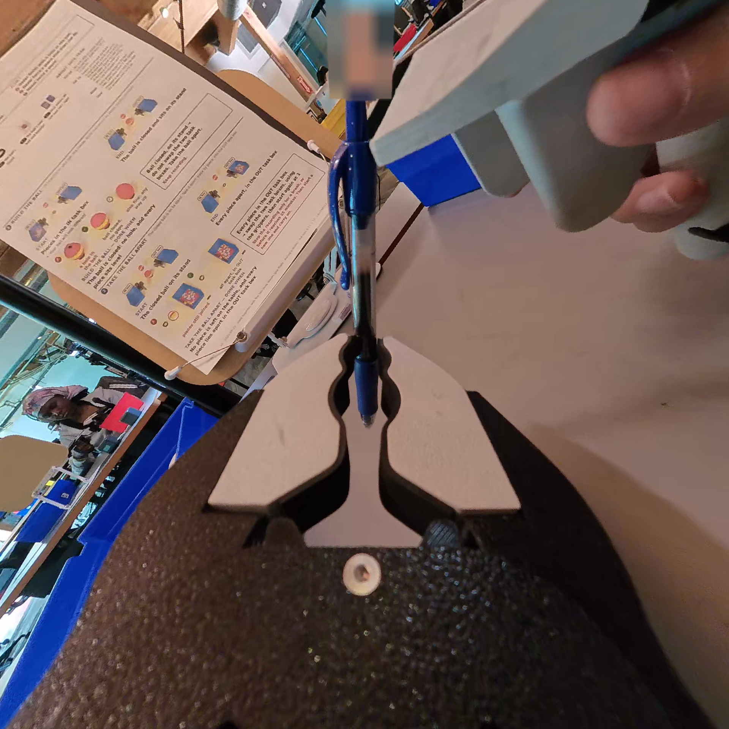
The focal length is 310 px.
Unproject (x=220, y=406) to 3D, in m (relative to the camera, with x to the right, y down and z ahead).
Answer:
(-0.359, 0.105, 0.764)

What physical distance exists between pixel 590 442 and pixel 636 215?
3.89 inches

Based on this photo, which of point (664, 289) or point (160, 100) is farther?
point (160, 100)

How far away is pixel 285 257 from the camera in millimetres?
343

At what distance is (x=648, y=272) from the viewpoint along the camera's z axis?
17.1cm

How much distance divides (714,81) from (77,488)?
249.4cm

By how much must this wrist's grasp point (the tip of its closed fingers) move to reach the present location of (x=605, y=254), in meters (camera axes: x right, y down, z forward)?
(0.155, -0.060, 0.053)

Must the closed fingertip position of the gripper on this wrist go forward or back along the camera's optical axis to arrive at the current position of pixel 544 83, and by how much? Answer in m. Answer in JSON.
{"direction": "back", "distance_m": 0.080}

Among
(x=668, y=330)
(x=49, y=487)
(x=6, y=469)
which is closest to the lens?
(x=668, y=330)

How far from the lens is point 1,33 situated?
8.627 ft

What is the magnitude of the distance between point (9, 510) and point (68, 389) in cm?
94.8

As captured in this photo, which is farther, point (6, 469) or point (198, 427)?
point (6, 469)

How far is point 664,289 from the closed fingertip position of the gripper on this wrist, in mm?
161

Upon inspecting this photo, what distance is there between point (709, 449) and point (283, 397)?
0.527 feet

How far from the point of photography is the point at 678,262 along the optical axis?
16.3 cm

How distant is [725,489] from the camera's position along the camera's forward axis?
4.31 inches

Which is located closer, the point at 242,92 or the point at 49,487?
the point at 242,92

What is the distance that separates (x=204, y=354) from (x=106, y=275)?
139 mm

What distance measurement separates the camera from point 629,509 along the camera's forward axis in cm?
12.4

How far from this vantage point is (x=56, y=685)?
41mm

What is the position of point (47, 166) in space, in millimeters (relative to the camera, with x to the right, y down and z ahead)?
(-354, -221, 342)

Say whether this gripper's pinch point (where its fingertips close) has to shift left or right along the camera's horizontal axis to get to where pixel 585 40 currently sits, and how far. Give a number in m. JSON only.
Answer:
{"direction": "right", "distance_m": 0.042}

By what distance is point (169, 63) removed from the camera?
1.185ft

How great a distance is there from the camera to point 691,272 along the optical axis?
6.12 inches

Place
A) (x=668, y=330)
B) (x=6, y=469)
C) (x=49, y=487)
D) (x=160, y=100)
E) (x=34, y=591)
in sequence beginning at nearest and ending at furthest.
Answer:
(x=668, y=330)
(x=160, y=100)
(x=6, y=469)
(x=34, y=591)
(x=49, y=487)

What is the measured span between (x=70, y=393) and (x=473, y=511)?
2787mm

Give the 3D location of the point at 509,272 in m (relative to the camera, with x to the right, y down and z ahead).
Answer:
(0.119, -0.076, 0.250)
